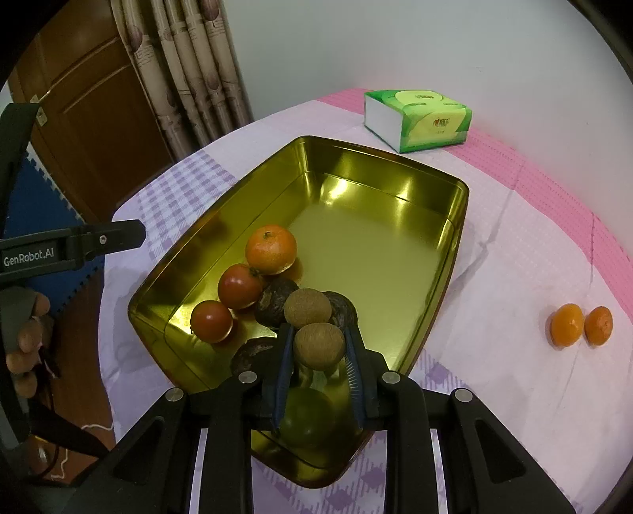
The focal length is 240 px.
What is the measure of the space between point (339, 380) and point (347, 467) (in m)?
0.064

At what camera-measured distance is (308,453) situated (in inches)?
4.72

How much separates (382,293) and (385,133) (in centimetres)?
23.2

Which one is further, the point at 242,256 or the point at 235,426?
the point at 242,256

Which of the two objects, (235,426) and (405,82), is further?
(405,82)

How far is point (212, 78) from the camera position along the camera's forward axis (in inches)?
28.12

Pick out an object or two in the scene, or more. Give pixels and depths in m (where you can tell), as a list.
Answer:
- round brown fruit (319, 345): 0.107 m
- green fruit (307, 415)

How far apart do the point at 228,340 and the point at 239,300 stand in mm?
33

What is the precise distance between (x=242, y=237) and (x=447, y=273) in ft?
0.576

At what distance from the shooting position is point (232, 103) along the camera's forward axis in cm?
85.8

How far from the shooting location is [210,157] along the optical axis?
32.7 centimetres

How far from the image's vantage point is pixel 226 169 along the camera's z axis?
0.970 feet

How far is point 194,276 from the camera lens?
191mm

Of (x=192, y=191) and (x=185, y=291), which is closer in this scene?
(x=185, y=291)

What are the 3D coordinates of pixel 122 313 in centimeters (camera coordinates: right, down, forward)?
(-20.4, 4.6, 19.1)

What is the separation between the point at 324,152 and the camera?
23.0cm

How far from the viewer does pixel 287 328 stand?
116mm

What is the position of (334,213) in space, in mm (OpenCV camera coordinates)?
(15, -52, 223)
